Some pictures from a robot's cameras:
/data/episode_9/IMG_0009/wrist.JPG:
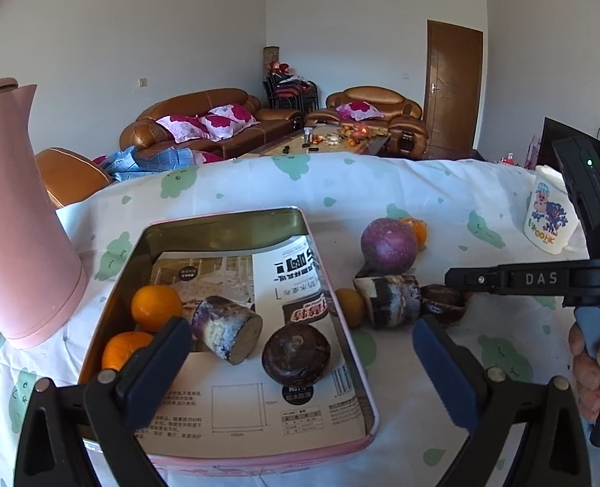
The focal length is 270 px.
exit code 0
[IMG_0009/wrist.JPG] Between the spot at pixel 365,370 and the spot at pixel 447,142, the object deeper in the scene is the spot at pixel 447,142.
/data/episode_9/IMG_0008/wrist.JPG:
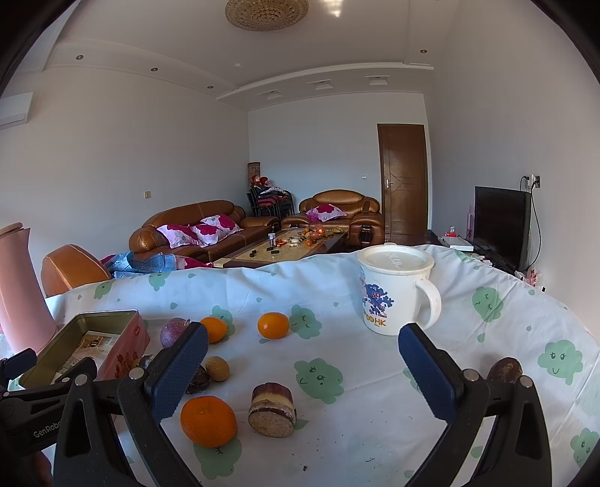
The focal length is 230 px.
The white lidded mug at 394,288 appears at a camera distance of 24.4 cm.
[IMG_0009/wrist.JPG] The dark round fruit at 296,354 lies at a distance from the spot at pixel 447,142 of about 452.5 cm.
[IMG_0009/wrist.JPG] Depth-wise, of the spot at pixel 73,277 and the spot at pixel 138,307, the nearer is the spot at pixel 138,307.
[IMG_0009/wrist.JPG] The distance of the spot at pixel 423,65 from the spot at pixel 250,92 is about 270.1 cm.
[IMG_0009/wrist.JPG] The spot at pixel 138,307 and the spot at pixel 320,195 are 21.6 cm apart.
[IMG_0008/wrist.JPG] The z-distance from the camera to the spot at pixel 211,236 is 254.4 cm.
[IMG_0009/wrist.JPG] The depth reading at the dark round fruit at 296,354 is 14.2 cm.
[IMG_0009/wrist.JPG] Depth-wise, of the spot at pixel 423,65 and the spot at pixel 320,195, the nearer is the spot at pixel 320,195.
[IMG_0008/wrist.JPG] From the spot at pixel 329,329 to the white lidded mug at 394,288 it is 10.7 cm.
